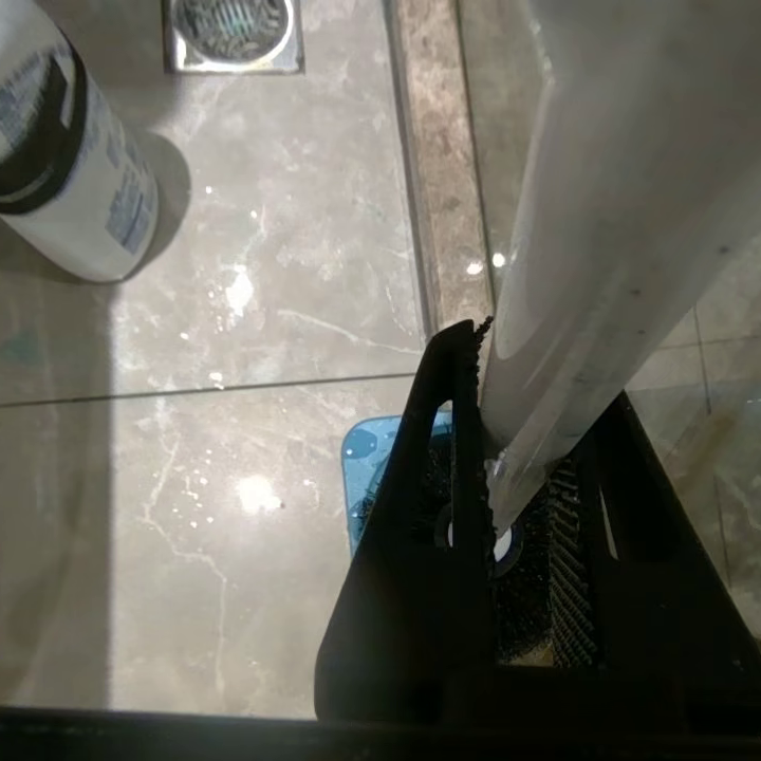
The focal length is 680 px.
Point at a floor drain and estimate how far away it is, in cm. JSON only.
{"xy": [238, 40], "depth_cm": 52.1}
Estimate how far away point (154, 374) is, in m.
0.47
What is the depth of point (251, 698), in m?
0.45
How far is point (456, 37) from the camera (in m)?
0.51
